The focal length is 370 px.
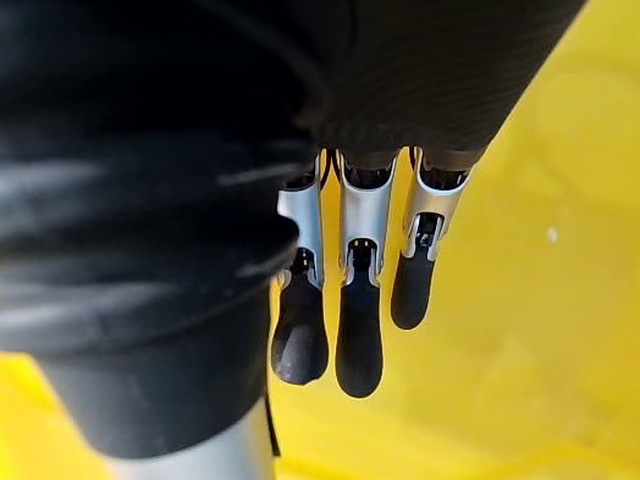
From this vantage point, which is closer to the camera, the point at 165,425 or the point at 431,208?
the point at 165,425

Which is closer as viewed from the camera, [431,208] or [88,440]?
[88,440]

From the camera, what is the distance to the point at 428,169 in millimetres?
108

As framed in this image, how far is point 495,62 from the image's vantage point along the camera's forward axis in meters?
0.06

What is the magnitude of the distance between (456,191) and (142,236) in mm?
92

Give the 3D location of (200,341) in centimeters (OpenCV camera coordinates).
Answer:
(-1.6, 1.4, 5.1)

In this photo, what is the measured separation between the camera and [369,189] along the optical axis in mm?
107

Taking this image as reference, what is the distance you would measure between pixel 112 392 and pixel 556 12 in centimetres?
8.1

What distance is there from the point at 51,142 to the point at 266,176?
0.02 meters

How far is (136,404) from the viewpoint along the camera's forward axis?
0.165 feet

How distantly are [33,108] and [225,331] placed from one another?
33mm

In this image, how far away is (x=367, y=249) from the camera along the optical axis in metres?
0.12

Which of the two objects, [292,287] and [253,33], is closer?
[253,33]

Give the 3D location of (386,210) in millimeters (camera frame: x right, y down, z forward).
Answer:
(20, -9, 112)

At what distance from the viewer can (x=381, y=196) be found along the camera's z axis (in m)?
0.11

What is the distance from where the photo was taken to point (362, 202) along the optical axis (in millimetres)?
111

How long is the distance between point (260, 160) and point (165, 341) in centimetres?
2.7

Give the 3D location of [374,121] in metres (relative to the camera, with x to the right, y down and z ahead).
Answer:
(0.010, -0.021, 0.069)

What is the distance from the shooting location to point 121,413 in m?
0.05

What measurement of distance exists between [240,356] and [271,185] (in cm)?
2.6

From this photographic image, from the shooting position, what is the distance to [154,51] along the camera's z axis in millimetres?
40
